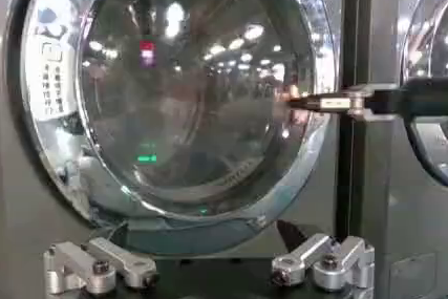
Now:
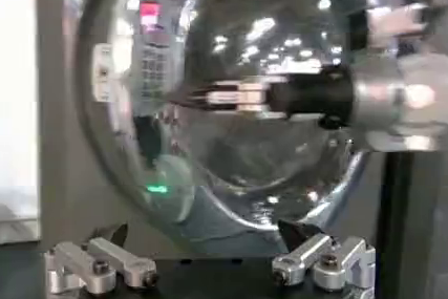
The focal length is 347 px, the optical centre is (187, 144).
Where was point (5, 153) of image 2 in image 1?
out of view
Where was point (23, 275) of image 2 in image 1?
out of view
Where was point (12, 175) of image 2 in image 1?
out of view
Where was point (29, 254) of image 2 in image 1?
out of view
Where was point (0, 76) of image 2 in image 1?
out of view
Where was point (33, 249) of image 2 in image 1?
out of view
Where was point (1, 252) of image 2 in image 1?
out of view
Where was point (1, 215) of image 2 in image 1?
out of view
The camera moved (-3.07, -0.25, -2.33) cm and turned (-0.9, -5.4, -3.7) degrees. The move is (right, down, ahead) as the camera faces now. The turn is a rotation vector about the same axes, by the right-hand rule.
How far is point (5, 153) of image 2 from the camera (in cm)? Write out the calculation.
Same point in image 1: out of view, so can't triangulate
Depth ≈ 115.7 cm
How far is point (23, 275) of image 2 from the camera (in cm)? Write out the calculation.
Same point in image 1: out of view, so can't triangulate
Depth ≈ 100.9 cm
